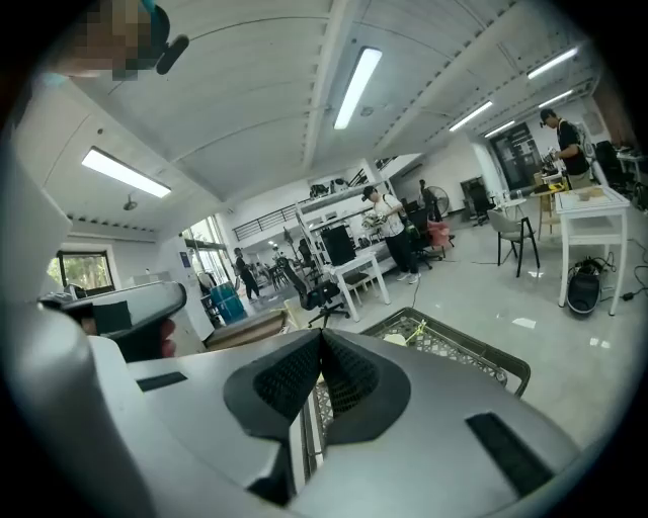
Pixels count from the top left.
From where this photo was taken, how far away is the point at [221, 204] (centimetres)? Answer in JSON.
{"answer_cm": 272.7}
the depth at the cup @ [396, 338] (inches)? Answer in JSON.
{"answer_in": 18.3}
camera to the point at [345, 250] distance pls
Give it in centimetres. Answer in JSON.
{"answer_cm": 199.8}
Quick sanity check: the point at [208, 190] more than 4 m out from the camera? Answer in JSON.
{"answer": false}
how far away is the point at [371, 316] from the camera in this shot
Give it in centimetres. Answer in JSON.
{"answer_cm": 189.6}
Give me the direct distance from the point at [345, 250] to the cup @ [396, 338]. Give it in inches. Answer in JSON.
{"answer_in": 62.0}
